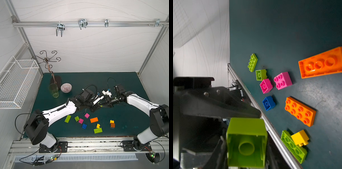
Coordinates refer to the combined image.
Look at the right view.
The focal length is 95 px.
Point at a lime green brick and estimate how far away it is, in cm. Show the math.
Location: (246, 143)
Endpoints: (226, 142), (266, 143)
Size in pixels = sqrt((266 - 226)^2 + (143 - 142)^2) = 40 px
Real size: about 3.2 cm
Depth = focal length * real size / size in pixels = 95 * 3.2 / 40 = 7.6 cm
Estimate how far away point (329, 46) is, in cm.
14.9
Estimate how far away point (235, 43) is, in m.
0.533
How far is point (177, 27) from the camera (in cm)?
53.2
